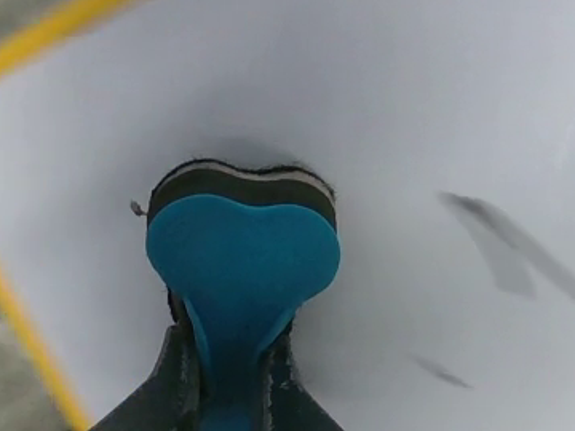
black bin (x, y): not in view
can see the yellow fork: no
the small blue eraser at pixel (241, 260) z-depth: 11.7 centimetres
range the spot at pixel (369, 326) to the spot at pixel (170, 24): 8.2 centimetres
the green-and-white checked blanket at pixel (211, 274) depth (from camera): not in this picture
